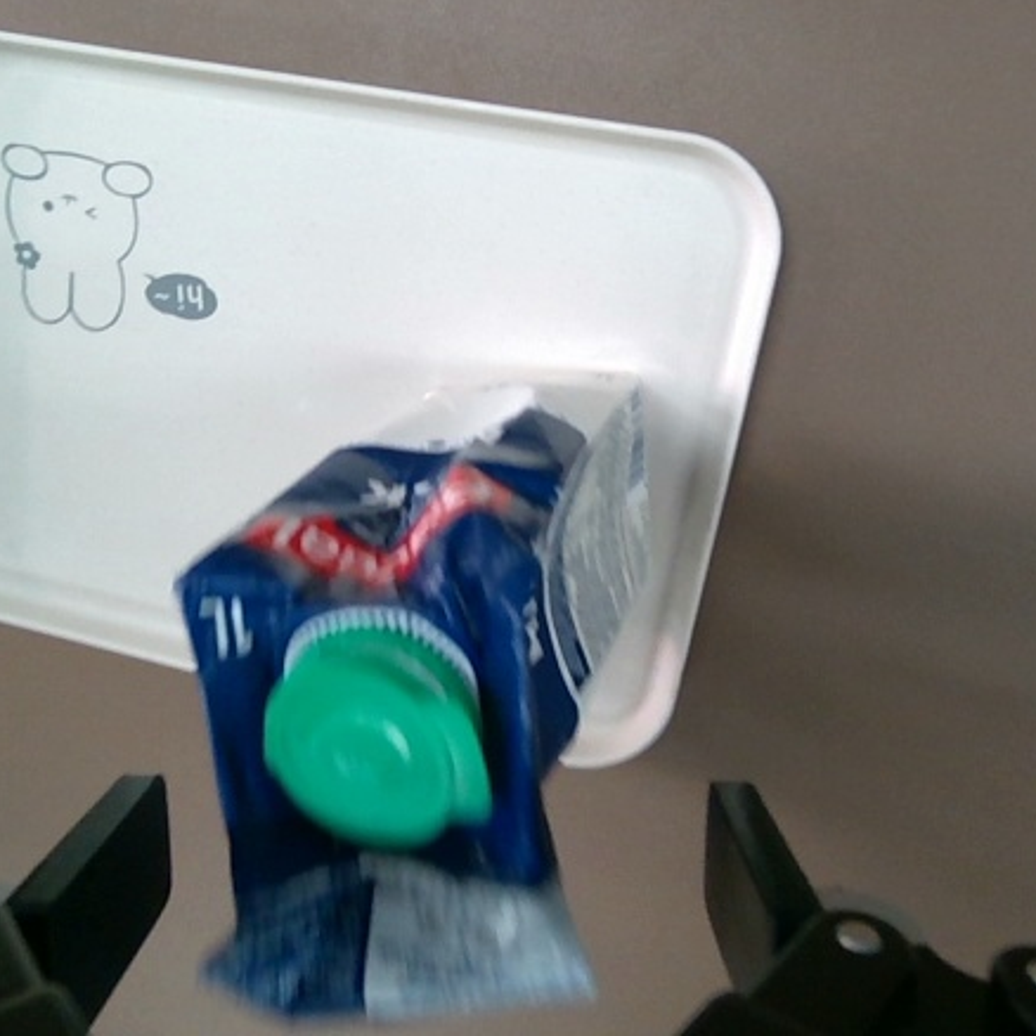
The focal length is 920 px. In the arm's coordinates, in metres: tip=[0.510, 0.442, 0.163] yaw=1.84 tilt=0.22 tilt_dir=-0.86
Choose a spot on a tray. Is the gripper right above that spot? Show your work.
Tray: at (195, 273)
Going straight down, the gripper lands at: (446, 805)
Offset right in the image ≈ -0.138 m
Offset up in the image ≈ 0.095 m
Image right, in the arm's axes = (cos(yaw), sin(yaw)) = (cos(1.84), sin(1.84)) = (-0.266, 0.964)
Image up, in the arm's axes = (-sin(yaw), cos(yaw)) = (-0.964, -0.266)
Move = offset right × image right + offset up × image up = -0.138 × (-0.266, 0.964) + 0.095 × (-0.964, -0.266) = (-0.055, -0.158) m
Target = tip + move = (0.510, 0.442) + (-0.055, -0.158) = (0.455, 0.284) m
Distance to move = √((-0.055)² + (-0.158)²) = 0.167 m
Lined up (within 0.02 m)? 0.167 ≥ 0.02, so no
